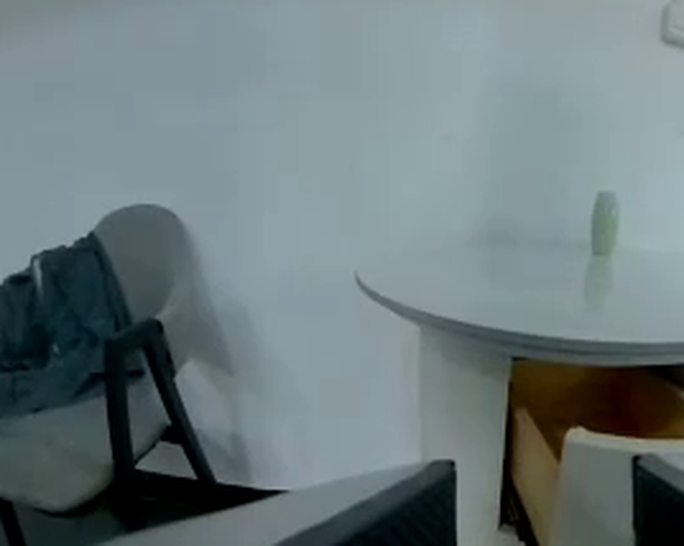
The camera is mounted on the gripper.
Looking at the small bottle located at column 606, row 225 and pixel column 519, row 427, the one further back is the small bottle located at column 606, row 225.
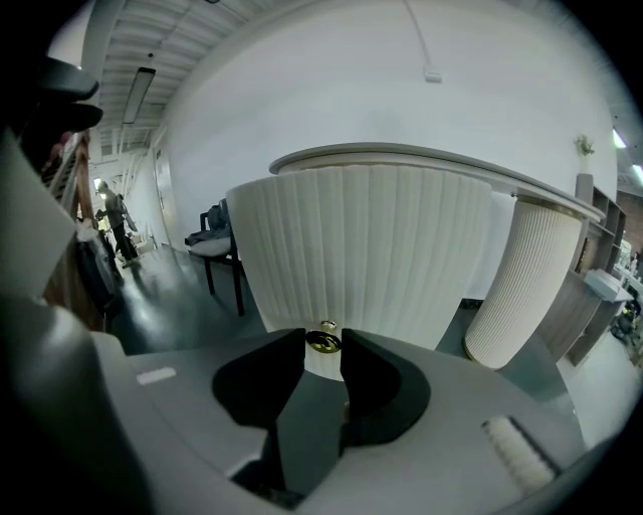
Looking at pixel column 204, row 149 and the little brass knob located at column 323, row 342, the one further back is pixel column 204, row 149.
